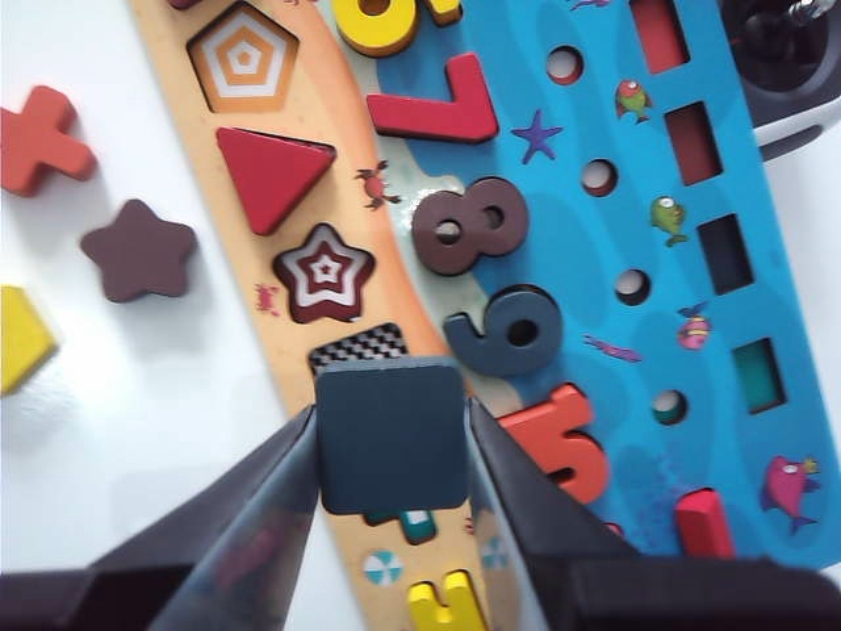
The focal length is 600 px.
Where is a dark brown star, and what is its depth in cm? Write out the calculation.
Pixel: (141, 250)
Endpoints: (101, 275), (191, 229)
Apparent span = sqrt((191 - 101)^2 + (275 - 229)^2) = 101 px
Real span ≈ 3.2 cm
Distance = focal length * real span / apparent span = 600 * 3.2 / 101 = 19.0 cm
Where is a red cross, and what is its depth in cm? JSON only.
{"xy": [36, 143], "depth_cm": 19.1}
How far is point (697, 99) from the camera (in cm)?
20.9
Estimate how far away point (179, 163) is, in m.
0.211
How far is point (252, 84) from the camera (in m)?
0.206
